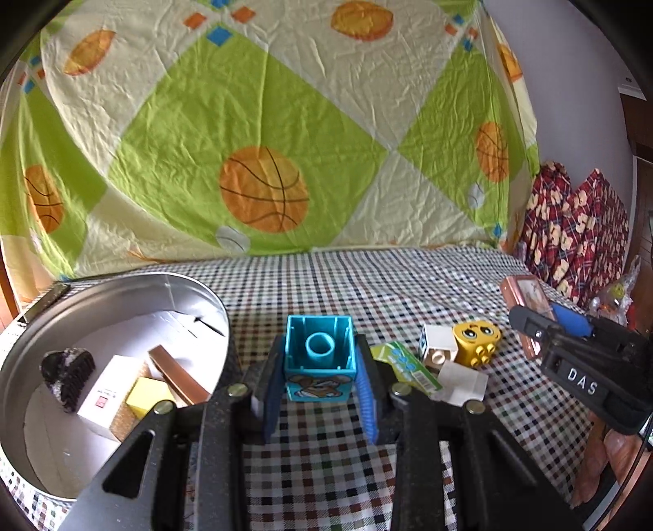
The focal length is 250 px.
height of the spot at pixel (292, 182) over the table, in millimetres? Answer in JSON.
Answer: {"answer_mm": 143}
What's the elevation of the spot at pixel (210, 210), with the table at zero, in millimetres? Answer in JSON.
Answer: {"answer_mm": 103}
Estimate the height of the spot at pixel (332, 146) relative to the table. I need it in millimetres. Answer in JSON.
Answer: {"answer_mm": 208}
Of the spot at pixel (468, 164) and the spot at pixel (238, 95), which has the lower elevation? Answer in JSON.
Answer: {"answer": "spot at pixel (468, 164)"}
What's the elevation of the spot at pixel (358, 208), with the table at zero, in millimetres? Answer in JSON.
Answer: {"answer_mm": 94}
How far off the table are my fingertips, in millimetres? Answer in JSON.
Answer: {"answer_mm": 85}
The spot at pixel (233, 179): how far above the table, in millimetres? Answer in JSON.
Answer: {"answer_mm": 154}
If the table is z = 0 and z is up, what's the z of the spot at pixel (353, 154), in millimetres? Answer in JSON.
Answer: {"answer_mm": 196}
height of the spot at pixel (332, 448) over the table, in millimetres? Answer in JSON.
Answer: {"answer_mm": 0}
